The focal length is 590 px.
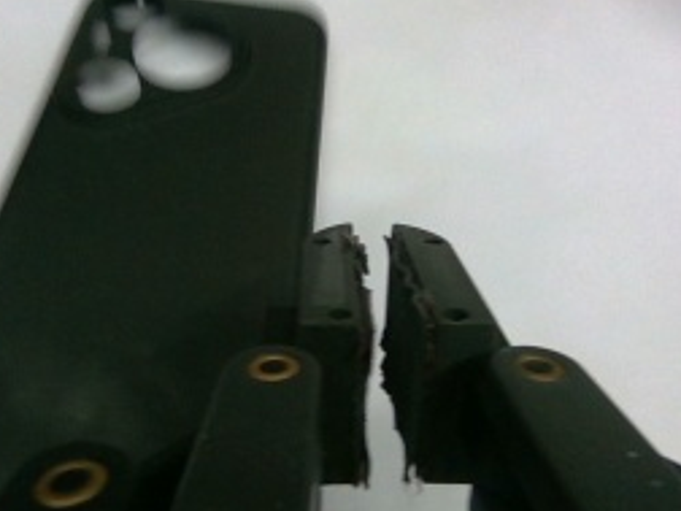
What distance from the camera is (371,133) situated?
0.174 m

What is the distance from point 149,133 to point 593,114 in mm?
137

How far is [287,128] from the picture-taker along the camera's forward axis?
158 millimetres

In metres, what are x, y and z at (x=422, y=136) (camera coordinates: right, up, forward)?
(0.024, 0.035, 0.177)

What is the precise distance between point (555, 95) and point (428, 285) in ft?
0.438

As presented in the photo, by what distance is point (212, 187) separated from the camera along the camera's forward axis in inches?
5.70

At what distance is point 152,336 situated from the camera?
0.123 metres

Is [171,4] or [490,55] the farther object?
[490,55]

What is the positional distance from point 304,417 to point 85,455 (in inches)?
0.91

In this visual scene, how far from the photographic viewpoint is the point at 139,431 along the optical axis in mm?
104

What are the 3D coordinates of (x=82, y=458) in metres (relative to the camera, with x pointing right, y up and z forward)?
(-0.027, -0.021, 0.059)

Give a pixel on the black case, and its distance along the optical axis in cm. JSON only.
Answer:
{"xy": [136, 228], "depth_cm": 13.6}

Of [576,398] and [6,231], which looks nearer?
[576,398]

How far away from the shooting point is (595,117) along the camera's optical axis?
0.191 meters

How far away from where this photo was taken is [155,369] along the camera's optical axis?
0.120 meters

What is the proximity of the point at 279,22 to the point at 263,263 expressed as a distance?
0.277 feet

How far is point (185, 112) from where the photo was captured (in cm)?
15.6

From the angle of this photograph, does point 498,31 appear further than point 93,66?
Yes
